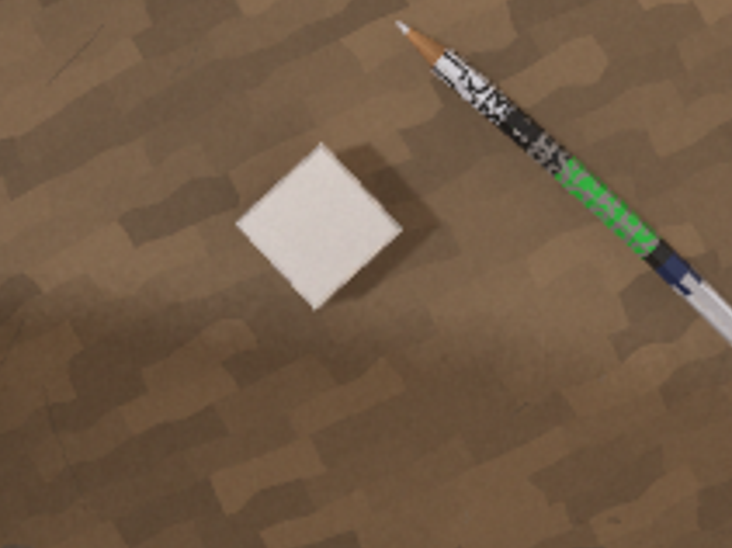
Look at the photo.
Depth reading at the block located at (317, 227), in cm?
23.5cm

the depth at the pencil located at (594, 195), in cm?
25.7cm

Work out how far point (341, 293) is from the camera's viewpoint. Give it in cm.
26.4cm

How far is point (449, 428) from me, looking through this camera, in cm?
26.5cm

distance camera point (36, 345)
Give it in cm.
26.4cm

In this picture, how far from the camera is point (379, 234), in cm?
23.5cm

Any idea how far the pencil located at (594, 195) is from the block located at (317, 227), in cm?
7.8cm

